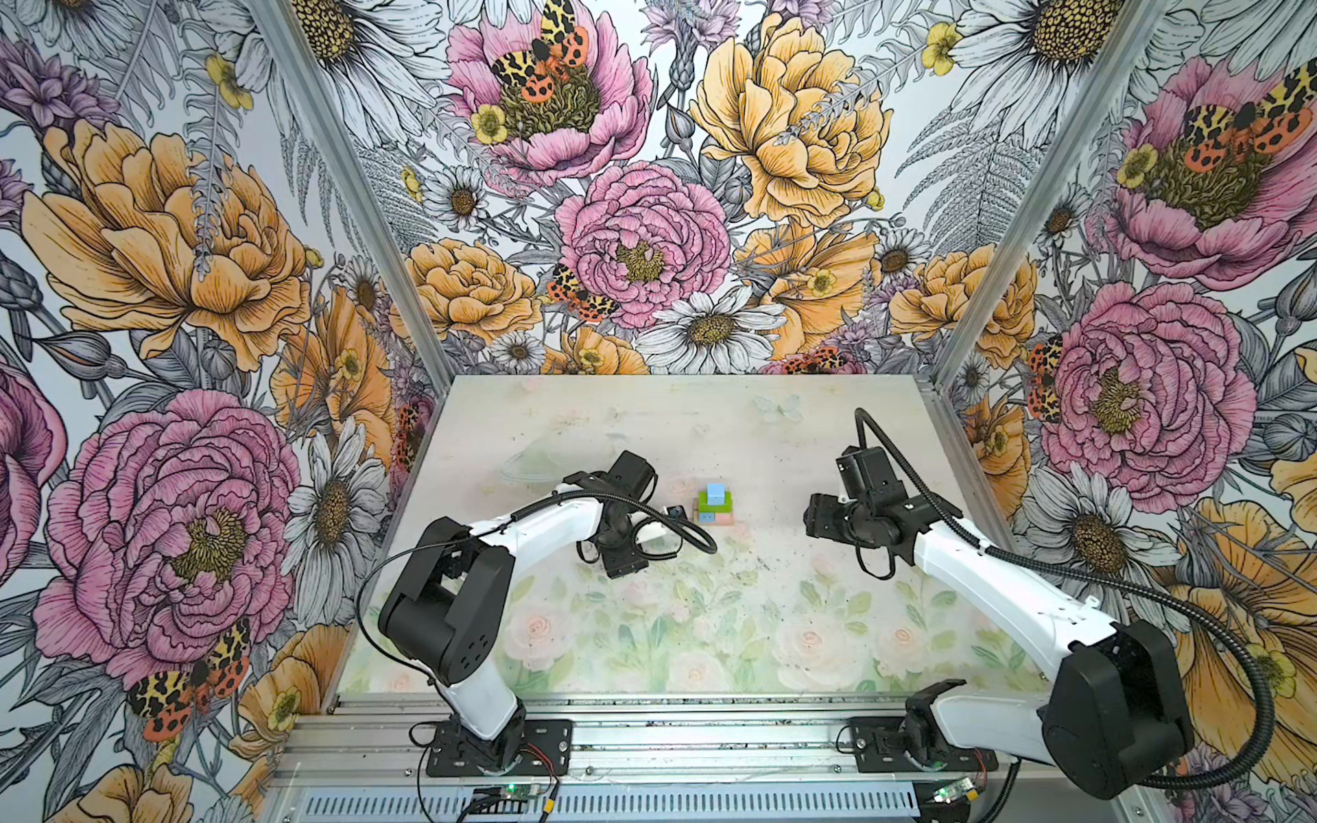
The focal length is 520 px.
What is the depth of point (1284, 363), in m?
0.582
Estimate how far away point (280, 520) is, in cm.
74.3
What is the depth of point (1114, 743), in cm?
41.2
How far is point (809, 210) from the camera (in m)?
0.966
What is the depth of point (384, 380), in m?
1.016
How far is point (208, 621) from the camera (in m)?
0.629
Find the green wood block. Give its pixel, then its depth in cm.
(703, 505), 94.9 cm
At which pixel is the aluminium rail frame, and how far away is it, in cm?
(664, 739), 77.9 cm
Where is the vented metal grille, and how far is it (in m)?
(318, 804), 0.710 m
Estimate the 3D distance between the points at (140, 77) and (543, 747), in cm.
92.6
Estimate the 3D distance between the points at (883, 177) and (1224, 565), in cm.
74.0
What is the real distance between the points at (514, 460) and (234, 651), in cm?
52.7
